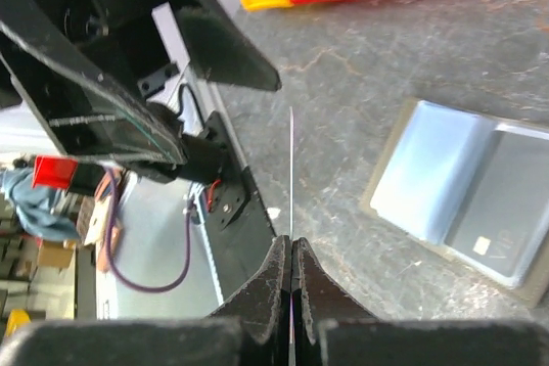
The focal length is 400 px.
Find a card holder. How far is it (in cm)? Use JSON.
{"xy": [421, 171], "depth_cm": 30.2}
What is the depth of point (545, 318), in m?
0.23
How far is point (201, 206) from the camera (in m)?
0.60
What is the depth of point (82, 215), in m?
1.39
